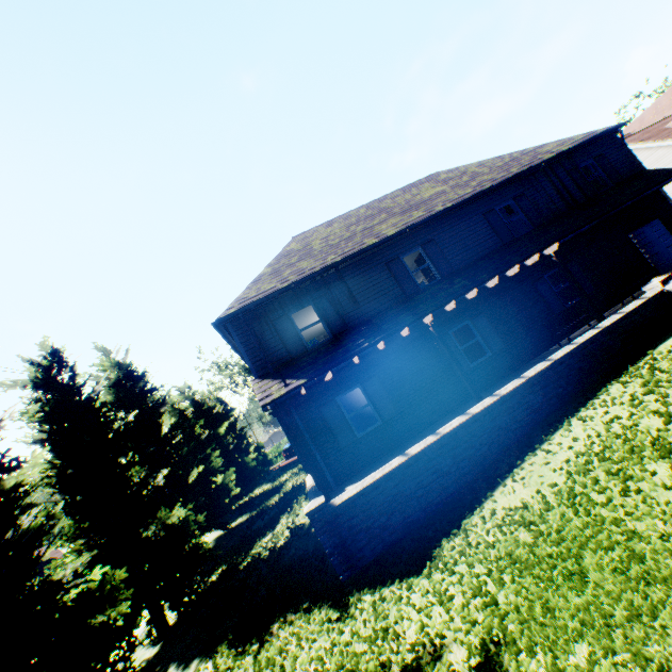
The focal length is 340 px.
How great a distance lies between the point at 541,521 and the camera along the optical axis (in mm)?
4688

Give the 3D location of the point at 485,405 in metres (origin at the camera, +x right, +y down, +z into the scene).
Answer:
(3.20, 1.48, 7.26)

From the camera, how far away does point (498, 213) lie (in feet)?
47.9

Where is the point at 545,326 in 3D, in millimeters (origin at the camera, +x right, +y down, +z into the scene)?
(7899, -364, 12770)

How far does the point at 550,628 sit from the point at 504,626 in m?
0.53

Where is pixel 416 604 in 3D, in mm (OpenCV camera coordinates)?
(1178, 3890, 4918)

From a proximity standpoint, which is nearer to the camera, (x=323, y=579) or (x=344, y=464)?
(x=323, y=579)

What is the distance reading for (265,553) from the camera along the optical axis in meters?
10.8

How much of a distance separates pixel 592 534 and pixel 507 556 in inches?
42.8

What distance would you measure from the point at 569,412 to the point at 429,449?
2.97m

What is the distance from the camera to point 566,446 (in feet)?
19.6

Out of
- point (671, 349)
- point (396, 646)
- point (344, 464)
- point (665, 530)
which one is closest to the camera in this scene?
point (665, 530)

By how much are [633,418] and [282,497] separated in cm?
1421

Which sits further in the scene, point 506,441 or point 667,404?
point 506,441

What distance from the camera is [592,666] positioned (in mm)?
2843

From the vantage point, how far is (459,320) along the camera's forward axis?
1322 cm

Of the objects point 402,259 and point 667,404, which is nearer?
point 667,404

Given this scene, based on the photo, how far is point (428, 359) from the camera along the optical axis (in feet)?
41.7

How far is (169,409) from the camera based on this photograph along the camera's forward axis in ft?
75.0

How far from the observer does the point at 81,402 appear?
12165 millimetres

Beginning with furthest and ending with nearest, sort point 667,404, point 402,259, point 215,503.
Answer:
point 215,503, point 402,259, point 667,404

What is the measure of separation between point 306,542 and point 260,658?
3.20m

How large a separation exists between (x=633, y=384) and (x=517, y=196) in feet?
37.1
